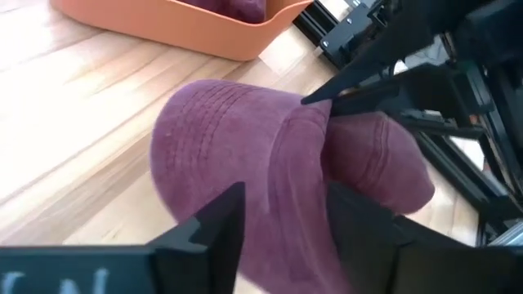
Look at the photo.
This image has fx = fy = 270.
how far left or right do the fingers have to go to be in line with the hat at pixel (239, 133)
left: 2.4 centimeters
